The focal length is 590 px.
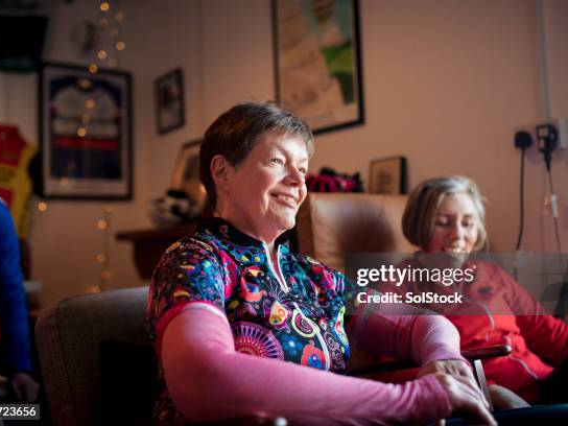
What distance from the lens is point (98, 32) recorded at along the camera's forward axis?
418 centimetres

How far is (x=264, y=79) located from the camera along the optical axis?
3.32 metres

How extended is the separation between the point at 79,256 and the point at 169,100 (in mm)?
1251

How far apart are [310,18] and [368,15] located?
1.24ft

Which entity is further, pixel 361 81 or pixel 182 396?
pixel 361 81

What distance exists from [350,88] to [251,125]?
1.69 metres

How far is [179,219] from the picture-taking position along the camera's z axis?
330 cm

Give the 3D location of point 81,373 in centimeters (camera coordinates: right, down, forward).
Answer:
(-43, 34, 125)

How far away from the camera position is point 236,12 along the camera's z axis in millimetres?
3548

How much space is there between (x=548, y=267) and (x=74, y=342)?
4.72ft

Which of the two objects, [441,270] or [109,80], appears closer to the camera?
[441,270]

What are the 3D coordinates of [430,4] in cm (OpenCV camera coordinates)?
(60, -85, 241)

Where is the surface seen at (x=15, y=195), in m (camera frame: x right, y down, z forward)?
(-1.74, -0.11, 3.81)

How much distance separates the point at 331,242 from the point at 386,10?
4.09 ft

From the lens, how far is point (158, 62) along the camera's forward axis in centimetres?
428

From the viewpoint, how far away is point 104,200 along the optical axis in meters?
4.21

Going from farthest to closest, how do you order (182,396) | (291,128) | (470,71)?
(470,71) > (291,128) > (182,396)

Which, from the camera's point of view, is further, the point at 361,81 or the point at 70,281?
the point at 70,281

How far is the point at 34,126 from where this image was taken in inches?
157

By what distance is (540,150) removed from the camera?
6.57 ft

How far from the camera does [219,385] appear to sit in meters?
0.83

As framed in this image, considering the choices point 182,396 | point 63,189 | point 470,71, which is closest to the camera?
point 182,396

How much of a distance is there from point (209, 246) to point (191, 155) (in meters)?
2.79
